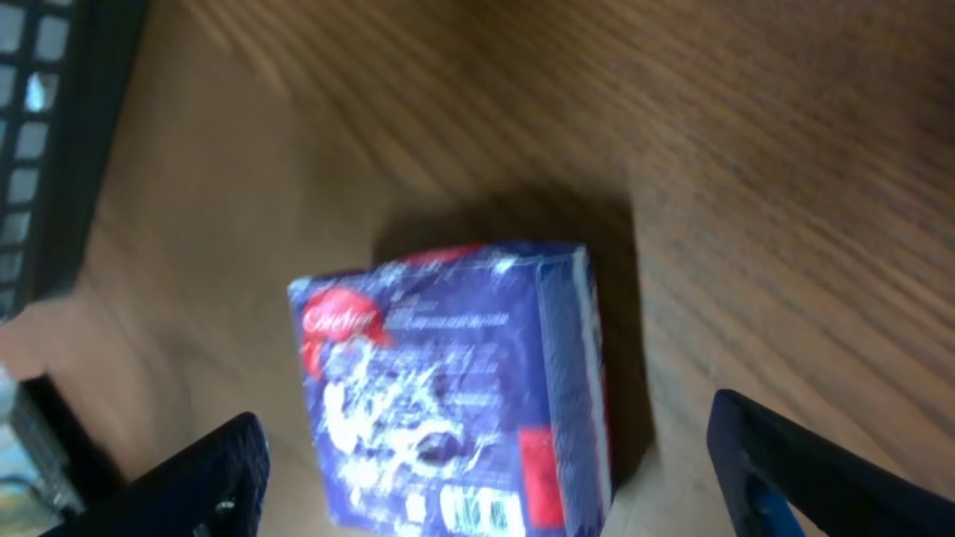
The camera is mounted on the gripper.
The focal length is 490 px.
How far do I shift left or right to line up with the purple packet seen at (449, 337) in metres? Return JSON. Positive means right.
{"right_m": -0.009}
What's the approach distance from the fingertips to the purple packet in metres? Return JSON.
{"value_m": 0.078}
